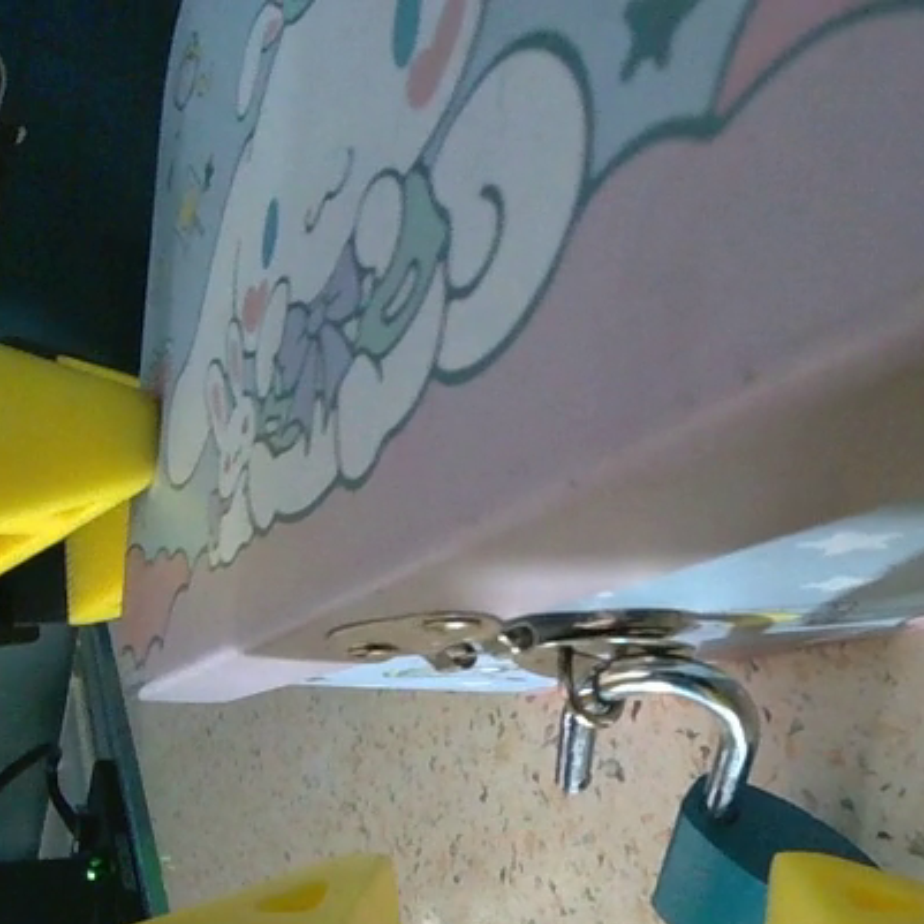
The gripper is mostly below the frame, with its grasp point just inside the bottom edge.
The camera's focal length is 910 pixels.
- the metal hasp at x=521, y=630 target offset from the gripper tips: left 1 cm, then up 3 cm, then forward 0 cm
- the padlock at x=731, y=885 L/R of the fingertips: right
